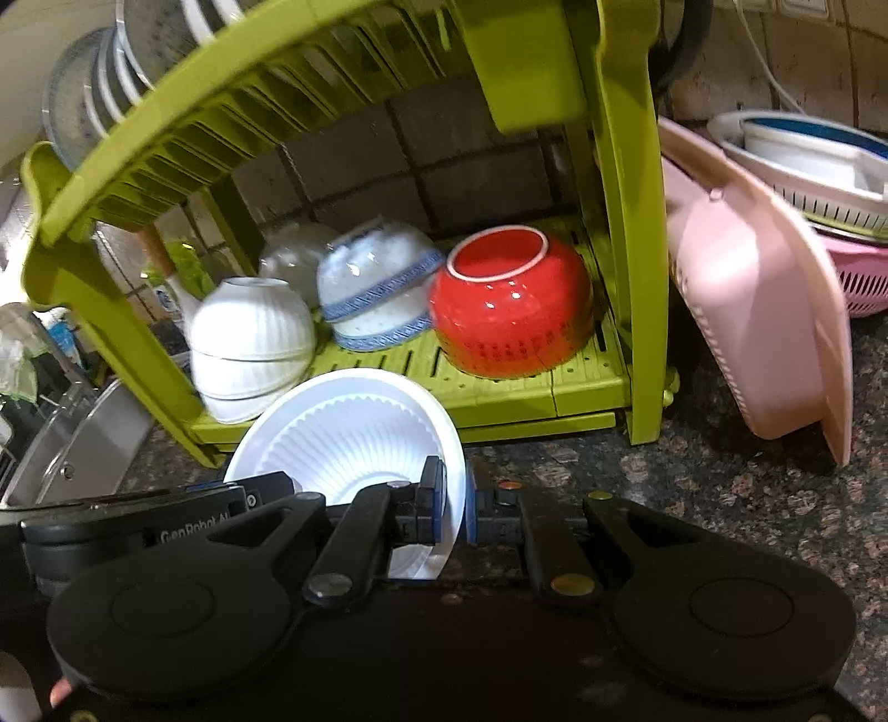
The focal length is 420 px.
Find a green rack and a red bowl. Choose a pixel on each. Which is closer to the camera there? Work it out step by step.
Green rack: pixel (300, 64), depth: about 17.2 cm
Red bowl: pixel (510, 301), depth: about 24.9 cm
Comparison: 17.2 < 24.9
Closer to the camera: green rack
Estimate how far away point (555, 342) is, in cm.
25.8
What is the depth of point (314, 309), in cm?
40.5
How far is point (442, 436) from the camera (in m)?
0.149
